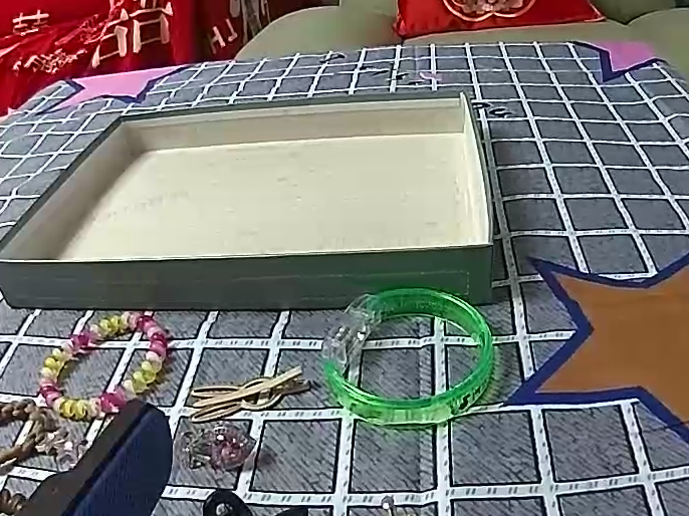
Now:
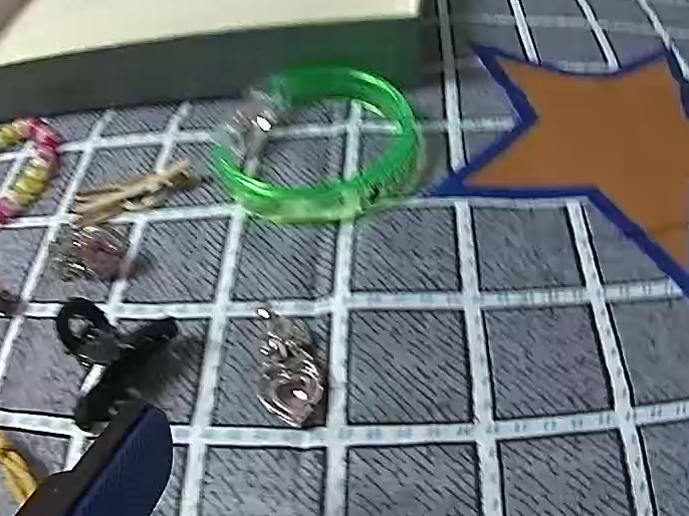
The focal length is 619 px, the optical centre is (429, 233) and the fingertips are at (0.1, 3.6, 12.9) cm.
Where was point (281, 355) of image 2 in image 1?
out of view
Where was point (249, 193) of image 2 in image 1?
[354, 400]
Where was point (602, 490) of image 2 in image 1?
out of view
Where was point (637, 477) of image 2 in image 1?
out of view
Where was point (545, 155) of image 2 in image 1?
[600, 360]
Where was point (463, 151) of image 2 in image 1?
[532, 360]
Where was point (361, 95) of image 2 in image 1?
[442, 313]
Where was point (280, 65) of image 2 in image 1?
[371, 285]
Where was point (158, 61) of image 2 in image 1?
[258, 273]
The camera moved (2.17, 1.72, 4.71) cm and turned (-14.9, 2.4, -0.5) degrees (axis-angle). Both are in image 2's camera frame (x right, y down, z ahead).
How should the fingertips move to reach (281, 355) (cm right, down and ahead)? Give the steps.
In image 1: out of view, so can't triangulate
Estimated depth: about 17.3 cm
Right of the camera: about -4.3 cm
Down from the camera: about 3.5 cm
From the fingertips = (right, down, depth) - fingertips = (-4.3, 3.5, 17.3) - (0.1, 3.6, 12.9) = (-4.4, -0.1, 4.4) cm
Would the fingertips close on that exact spot? no
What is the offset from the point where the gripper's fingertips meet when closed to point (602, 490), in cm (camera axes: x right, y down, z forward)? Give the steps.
In image 1: out of view, so can't triangulate
Estimated depth: about 14.6 cm
Right of the camera: about 4.5 cm
Down from the camera: about 6.7 cm
From the fingertips = (right, down, depth) - fingertips = (4.5, 6.7, 14.6) - (0.1, 3.6, 12.9) = (4.4, 3.1, 1.7) cm
Would the fingertips close on that exact spot? no
